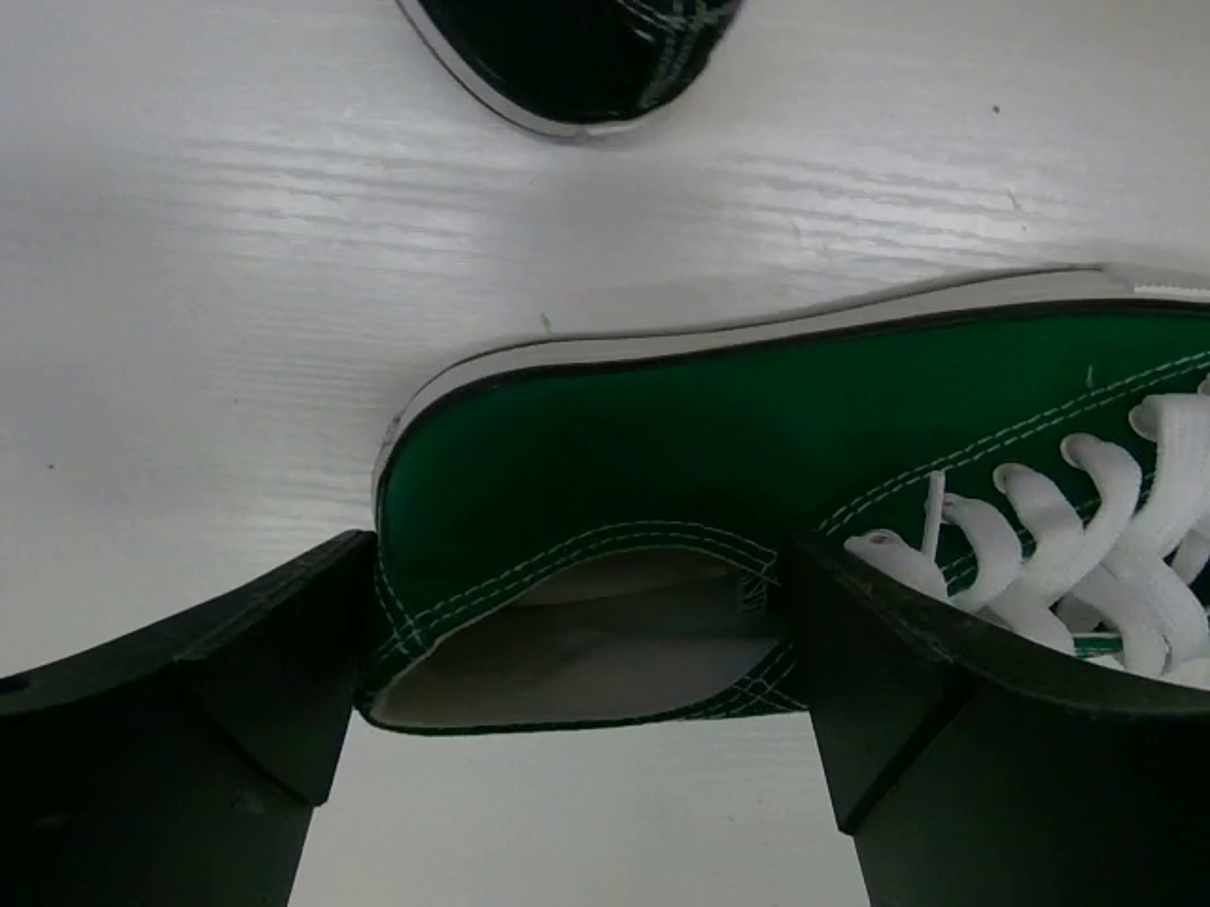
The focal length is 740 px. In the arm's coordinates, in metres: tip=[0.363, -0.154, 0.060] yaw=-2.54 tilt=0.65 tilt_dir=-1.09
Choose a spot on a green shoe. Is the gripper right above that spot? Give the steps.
Green shoe: at (590, 499)
Where the gripper would land: (581, 544)
Offset right in the picture ~ 0.002 m
Offset up in the picture ~ 0.010 m
Picture right, in the arm's axes = (cos(yaw), sin(yaw)) = (cos(-2.54), sin(-2.54)) = (-0.824, -0.566)
Picture up, in the arm's axes = (-sin(yaw), cos(yaw)) = (0.566, -0.824)
Move = offset right * picture right + offset up * picture up = 0.002 * (-0.824, -0.566) + 0.010 * (0.566, -0.824) = (0.004, -0.009) m
New position = tip + move = (0.363, -0.154) + (0.004, -0.009) = (0.367, -0.163) m
Length of the move = sqrt(0.004**2 + (-0.009)**2) = 0.010 m
Lined up (within 0.02 m)? 0.010 < 0.02, so yes
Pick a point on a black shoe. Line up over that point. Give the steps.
Black shoe: at (564, 67)
Where the gripper would land: (581, 544)
Offset right in the picture ~ -0.002 m
Offset up in the picture ~ 0.087 m
Picture right, in the arm's axes = (cos(yaw), sin(yaw)) = (cos(-2.54), sin(-2.54)) = (-0.824, -0.566)
Picture up, in the arm's axes = (-sin(yaw), cos(yaw)) = (0.566, -0.824)
Move = offset right * picture right + offset up * picture up = -0.002 * (-0.824, -0.566) + 0.087 * (0.566, -0.824) = (0.051, -0.071) m
New position = tip + move = (0.363, -0.154) + (0.051, -0.071) = (0.414, -0.225) m
Length of the move = sqrt(0.051**2 + (-0.071)**2) = 0.087 m
Lined up before the move (within 0.02 m)? 0.087 >= 0.02, so no
